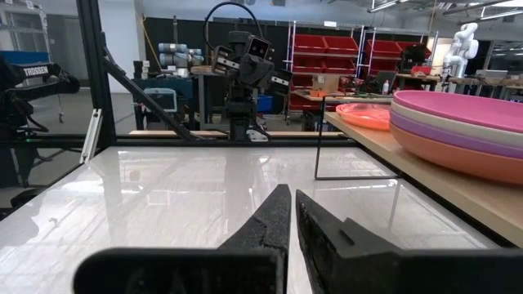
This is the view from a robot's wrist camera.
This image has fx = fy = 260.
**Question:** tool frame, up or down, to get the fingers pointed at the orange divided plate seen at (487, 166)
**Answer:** down

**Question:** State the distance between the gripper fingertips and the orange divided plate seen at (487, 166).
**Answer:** 0.197 m

